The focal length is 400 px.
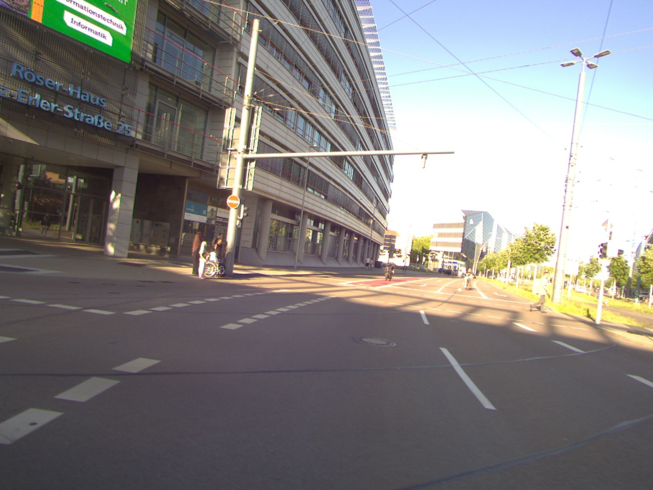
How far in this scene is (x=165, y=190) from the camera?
22747 mm

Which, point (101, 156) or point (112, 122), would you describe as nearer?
point (112, 122)

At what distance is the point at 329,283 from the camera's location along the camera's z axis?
19.1 meters

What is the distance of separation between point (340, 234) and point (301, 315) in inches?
1385

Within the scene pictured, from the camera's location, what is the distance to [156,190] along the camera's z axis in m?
23.0

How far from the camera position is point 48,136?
15792 millimetres

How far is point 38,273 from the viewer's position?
10204 mm

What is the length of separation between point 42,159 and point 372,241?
50.8 m

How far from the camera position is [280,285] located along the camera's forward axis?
15190 mm

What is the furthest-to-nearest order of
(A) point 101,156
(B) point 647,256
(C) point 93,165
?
(B) point 647,256, (C) point 93,165, (A) point 101,156

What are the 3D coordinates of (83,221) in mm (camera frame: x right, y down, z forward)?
(-14685, -1384, 25036)

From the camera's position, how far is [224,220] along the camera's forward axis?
25084 millimetres

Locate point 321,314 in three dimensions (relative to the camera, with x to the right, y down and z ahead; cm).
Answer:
(-10, 150, 903)

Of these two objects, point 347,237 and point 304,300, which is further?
point 347,237

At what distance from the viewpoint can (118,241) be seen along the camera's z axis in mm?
18122

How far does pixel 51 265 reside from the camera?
40.1ft

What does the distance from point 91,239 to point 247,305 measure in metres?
17.5

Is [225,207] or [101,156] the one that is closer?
[101,156]

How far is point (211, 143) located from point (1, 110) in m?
8.96

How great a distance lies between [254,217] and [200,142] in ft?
19.5

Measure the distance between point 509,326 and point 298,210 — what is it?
2302 cm

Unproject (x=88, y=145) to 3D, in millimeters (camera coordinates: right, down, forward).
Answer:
(-9679, -3879, 16911)

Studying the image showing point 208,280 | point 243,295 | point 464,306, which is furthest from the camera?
point 464,306
